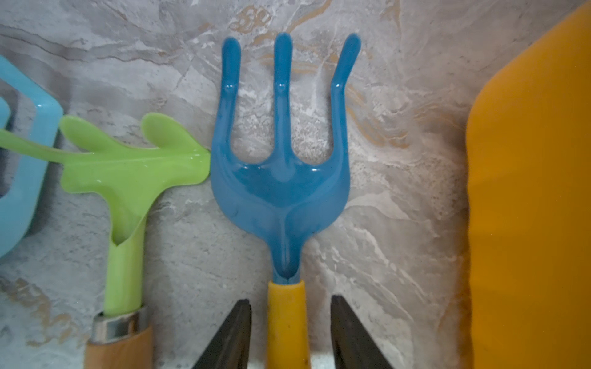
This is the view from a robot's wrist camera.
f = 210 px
**Question:** If the wooden handle seen at 119,353 were spun around to face directly away from the blue hand rake seen at 282,179, which side of the picture would it be facing, left or right?
**Answer:** left

**Question:** Viewing this photo on a small screen that starts at the top and scrolls down, which of the blue hand rake seen at 282,179 or the wooden handle seen at 119,353 comes into view last?
**Answer:** the wooden handle

**Question:** To avoid crossing, the arm entering from the image's right edge should take which object, the blue hand rake seen at 282,179 or the wooden handle seen at 119,353?
**Answer:** the blue hand rake

